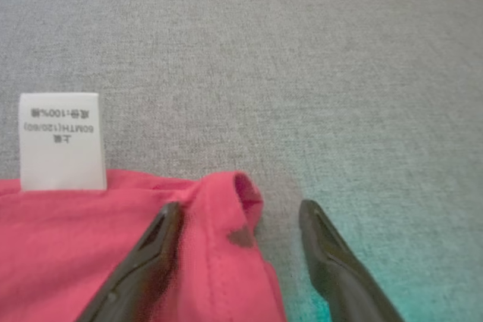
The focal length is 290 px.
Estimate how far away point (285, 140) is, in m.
0.121
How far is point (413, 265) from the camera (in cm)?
9.8
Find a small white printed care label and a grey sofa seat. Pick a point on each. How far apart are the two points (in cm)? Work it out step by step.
Small white printed care label: pixel (58, 116), depth ≈ 9.2 cm
Grey sofa seat: pixel (391, 81), depth ≈ 14.1 cm
Difference in the image plane ≈ 13.4 cm
Depth difference = 14.1 − 9.2 = 4.9 cm
Distance = √(difference in the image plane² + depth difference²) = √(13.4² + 4.9²) = 14.3 cm
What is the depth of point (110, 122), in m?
0.123
